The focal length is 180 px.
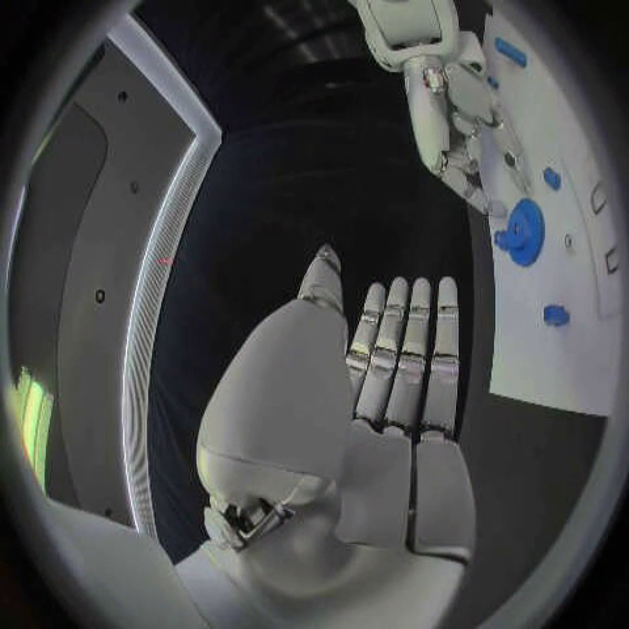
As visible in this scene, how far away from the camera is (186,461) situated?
651 mm

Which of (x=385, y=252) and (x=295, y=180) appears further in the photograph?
(x=295, y=180)

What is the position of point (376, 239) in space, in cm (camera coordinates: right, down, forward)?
(21.6, -22.1, 60.9)

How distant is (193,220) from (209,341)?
29.83 inches

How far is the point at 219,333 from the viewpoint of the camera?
0.725m

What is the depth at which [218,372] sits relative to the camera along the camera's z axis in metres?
0.689

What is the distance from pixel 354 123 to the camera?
0.792 meters

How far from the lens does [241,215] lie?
0.843 m

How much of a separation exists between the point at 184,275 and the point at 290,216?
0.709 meters

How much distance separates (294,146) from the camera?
86.8cm

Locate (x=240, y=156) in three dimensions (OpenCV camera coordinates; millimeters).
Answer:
(-542, -896, 1006)

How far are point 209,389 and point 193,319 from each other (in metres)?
0.311

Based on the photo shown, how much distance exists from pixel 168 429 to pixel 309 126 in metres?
1.671

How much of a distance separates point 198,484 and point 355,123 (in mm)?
1761

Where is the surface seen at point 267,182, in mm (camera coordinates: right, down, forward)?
(-266, -571, 845)

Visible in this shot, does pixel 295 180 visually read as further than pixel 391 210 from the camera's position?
Yes

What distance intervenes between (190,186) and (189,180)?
0.053 m

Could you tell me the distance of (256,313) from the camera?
0.692 meters

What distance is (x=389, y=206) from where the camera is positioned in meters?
0.619

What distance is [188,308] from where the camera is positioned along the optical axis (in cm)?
81.6
